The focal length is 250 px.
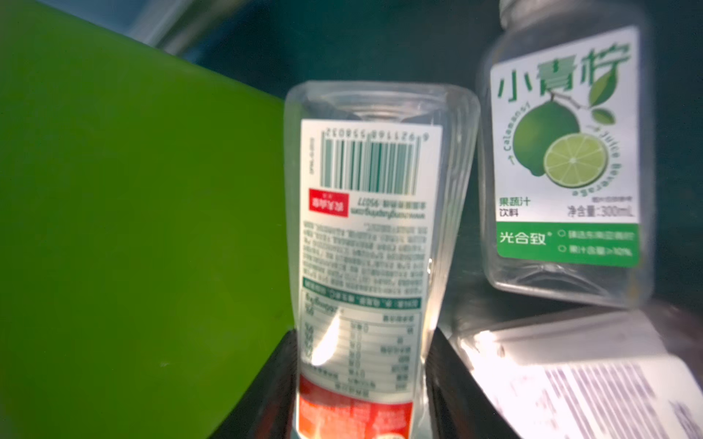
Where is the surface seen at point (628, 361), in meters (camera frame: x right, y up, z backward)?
(0.120, -0.066, -0.108)

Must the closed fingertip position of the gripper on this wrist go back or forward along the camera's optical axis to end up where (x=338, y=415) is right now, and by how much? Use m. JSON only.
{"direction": "back", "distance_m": 0.018}

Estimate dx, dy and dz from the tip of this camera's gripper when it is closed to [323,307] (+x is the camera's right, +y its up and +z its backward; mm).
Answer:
(-8, 21, 20)

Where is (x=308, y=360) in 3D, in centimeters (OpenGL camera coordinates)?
(-1.4, -4.8, -7.9)

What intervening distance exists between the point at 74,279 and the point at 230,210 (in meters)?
0.07

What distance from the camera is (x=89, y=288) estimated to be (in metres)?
0.10

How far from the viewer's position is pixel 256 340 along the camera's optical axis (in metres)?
0.16

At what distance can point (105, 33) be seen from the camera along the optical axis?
12.5 cm

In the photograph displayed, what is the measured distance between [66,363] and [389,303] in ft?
0.40

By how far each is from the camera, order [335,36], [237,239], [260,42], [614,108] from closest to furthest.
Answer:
[614,108], [237,239], [335,36], [260,42]

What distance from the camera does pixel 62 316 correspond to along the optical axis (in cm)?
9.3

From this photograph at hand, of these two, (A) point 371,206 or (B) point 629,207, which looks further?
(B) point 629,207

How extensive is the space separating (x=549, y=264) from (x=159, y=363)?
19.2 cm

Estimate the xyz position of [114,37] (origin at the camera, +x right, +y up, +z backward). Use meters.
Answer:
(-0.124, 0.079, -0.128)

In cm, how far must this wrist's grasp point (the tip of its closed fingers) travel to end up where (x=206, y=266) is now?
9.5

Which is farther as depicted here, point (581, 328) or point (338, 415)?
point (581, 328)

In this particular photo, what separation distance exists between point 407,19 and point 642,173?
161 mm

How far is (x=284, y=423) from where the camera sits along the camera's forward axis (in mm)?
83

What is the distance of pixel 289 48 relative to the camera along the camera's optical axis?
0.856ft

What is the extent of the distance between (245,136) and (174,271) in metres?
0.10

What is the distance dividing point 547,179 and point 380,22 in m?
0.16

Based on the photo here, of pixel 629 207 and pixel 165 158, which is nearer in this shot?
pixel 629 207

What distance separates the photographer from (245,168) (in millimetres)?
175

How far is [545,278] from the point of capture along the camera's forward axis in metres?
0.12

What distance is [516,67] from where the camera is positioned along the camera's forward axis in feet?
0.40

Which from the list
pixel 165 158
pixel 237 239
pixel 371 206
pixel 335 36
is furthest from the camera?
pixel 335 36

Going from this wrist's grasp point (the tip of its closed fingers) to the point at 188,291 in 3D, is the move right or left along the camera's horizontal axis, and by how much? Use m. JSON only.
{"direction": "left", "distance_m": 0.086}
